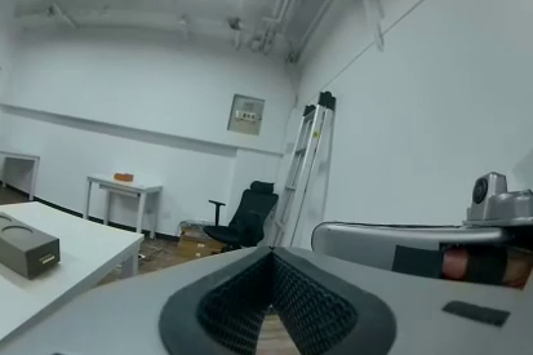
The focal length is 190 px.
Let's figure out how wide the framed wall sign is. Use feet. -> 1.5 feet
